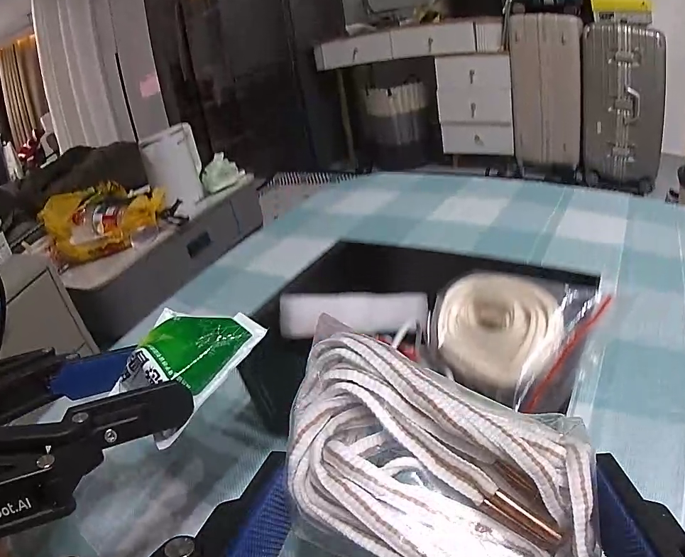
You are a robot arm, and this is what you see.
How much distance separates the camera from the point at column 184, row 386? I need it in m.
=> about 0.166 m
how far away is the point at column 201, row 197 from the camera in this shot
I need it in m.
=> about 1.174 m
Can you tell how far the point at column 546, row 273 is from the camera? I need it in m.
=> about 0.234 m
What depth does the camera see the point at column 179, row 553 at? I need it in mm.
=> about 70 mm
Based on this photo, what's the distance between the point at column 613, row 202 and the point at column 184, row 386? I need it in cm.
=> about 51.4 cm
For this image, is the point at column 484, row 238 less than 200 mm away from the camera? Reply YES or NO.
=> NO
